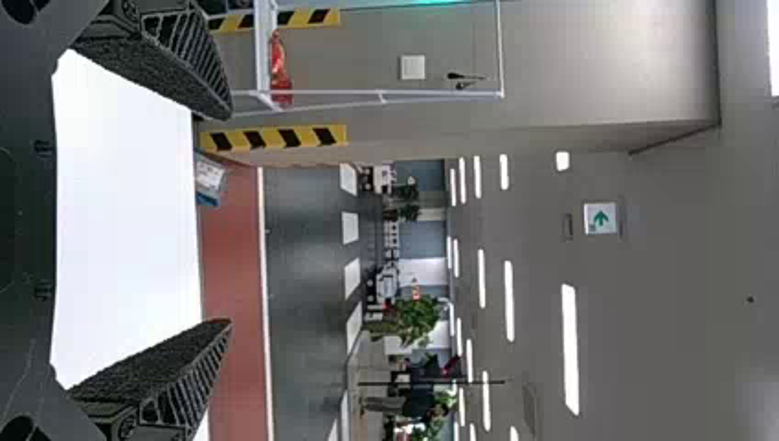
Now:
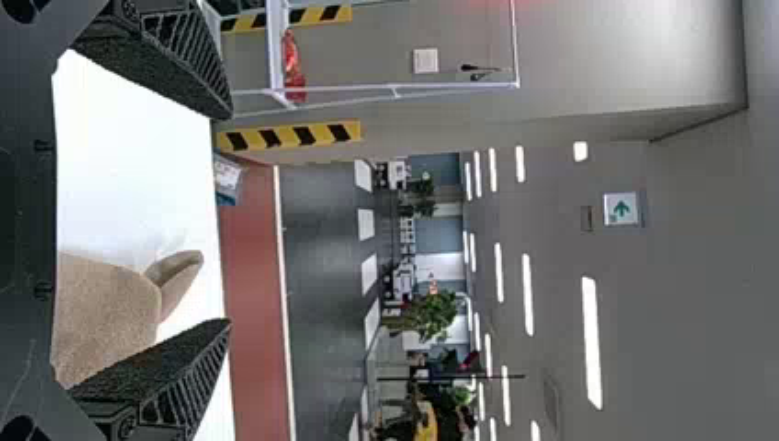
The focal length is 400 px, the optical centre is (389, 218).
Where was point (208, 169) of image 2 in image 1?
[188, 171]
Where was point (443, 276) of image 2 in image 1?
[426, 281]
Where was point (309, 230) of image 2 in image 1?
[292, 233]
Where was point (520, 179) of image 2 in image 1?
[504, 186]
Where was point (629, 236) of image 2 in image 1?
[608, 245]
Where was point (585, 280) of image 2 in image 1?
[564, 287]
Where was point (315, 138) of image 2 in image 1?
[300, 141]
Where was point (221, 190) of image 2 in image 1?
[202, 190]
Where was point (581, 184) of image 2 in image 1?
[562, 193]
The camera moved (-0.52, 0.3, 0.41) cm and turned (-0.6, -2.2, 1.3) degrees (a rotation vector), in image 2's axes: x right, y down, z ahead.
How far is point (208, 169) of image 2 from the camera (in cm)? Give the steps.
Same point in image 1: (188, 171)
Lens distortion: small
Corrected for the turn = (188, 171) rotated by (0.6, 2.2, -1.3) degrees = (206, 172)
Shift in y = 172 − 169 = 3 px, too small to triangulate
Depth ≈ 56.9 cm
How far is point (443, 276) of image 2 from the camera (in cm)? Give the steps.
Same point in image 1: (426, 281)
Lens distortion: small
Corrected for the turn = (426, 281) rotated by (0.6, 2.2, -1.3) degrees = (443, 276)
Shift in x = 443 − 443 = 0 px, too small to triangulate
Depth ≈ 904.9 cm
